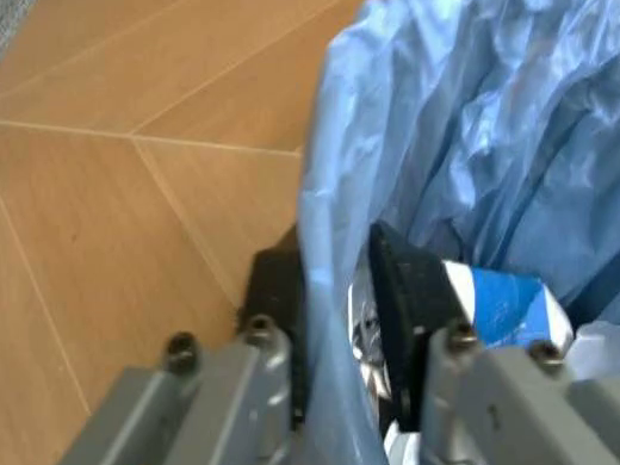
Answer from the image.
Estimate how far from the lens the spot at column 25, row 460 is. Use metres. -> Approx. 0.318m
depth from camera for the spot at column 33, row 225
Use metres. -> Approx. 0.409m
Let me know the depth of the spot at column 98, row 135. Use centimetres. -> Approx. 46.1cm
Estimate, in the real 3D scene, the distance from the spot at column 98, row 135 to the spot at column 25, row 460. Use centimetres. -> Approx. 27.1cm
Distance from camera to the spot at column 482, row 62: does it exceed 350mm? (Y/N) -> N
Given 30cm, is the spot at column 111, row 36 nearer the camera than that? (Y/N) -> N
